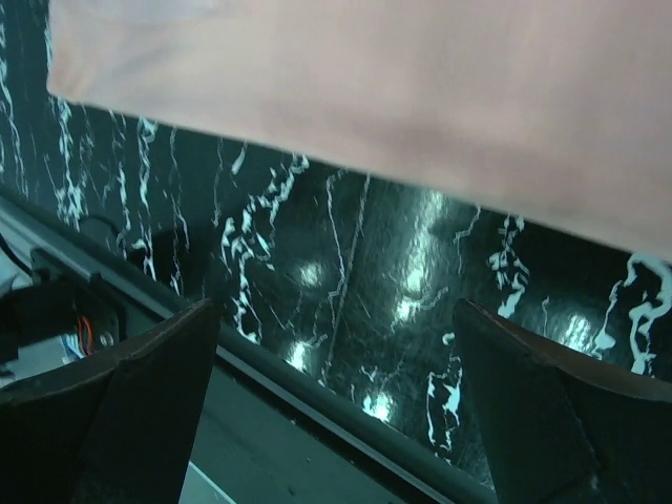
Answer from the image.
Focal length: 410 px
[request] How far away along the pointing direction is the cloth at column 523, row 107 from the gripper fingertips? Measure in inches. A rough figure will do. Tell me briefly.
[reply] Roughly 3 inches ahead of the tips.
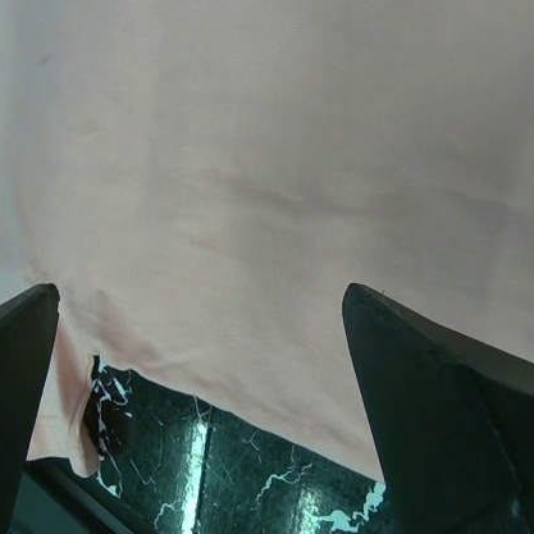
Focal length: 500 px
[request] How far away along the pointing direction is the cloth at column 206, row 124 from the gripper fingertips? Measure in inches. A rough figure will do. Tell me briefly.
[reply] Roughly 4 inches ahead of the tips.
